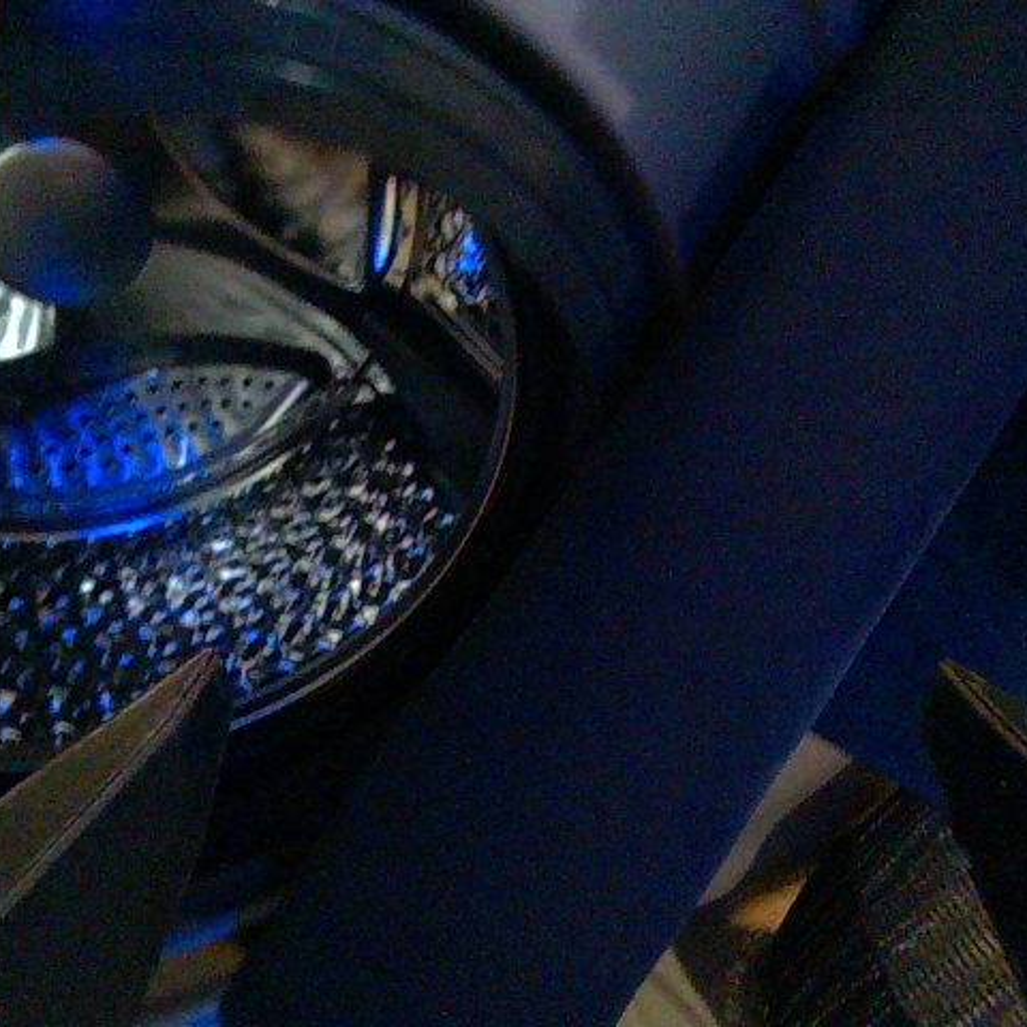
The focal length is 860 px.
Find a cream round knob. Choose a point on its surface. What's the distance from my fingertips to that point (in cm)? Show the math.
Where the fingertips would meet: at (575, 681), depth: about 10.2 cm
Cream round knob: at (58, 215), depth: about 55.1 cm
Ahead = object depth - fingertip depth = 55.1 - 10.2 = 44.9 cm
Right of the fingertips: about -29.0 cm
Down from the fingertips: about -22.1 cm
Straight-line distance = sqrt(ahead^2 + right^2 + down^2) = sqrt(44.9^2 + (-29.0)^2 + (-22.1)^2) = 57.8 cm
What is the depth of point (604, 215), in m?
0.265
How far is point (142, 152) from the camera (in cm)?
57.3
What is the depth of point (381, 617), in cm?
47.1
